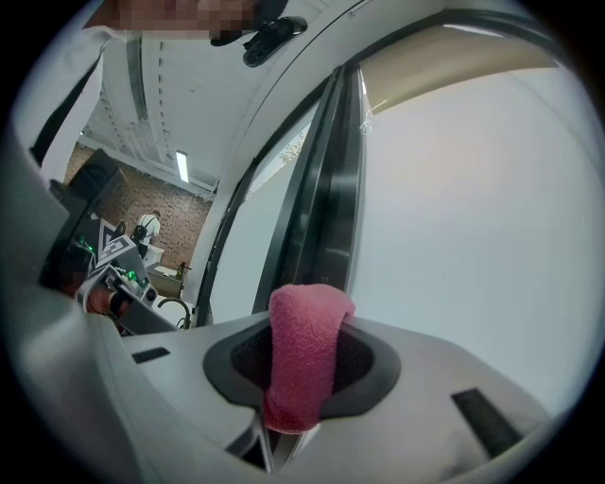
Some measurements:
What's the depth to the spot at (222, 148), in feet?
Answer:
approximately 6.3 feet
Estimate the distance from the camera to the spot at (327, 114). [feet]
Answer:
approximately 1.2 feet
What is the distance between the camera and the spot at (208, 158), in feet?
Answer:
approximately 7.1 feet
